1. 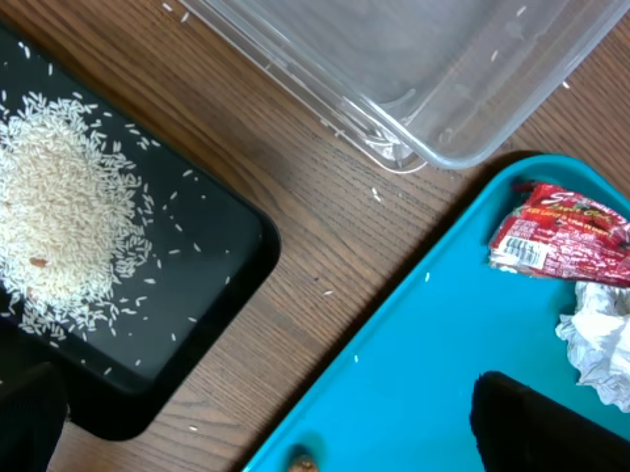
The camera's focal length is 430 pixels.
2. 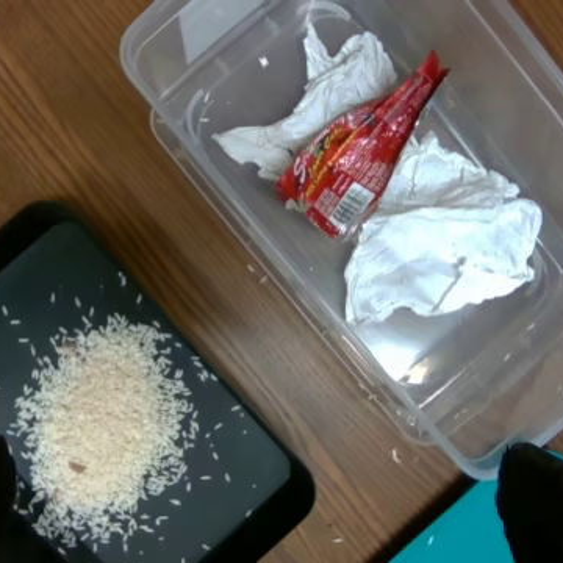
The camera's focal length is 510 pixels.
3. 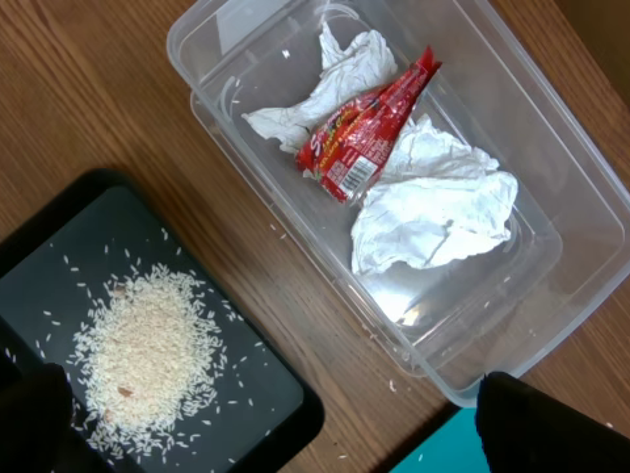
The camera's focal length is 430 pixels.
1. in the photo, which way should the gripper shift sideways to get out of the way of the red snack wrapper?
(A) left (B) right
(A)
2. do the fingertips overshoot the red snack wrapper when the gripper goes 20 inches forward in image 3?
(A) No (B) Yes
(B)
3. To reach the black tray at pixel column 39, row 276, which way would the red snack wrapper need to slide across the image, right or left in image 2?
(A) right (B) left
(B)
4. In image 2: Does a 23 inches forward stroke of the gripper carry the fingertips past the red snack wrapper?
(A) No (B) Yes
(B)
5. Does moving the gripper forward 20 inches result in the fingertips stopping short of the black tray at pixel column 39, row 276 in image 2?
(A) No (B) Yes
(A)
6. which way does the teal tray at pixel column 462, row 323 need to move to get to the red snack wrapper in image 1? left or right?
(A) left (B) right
(B)
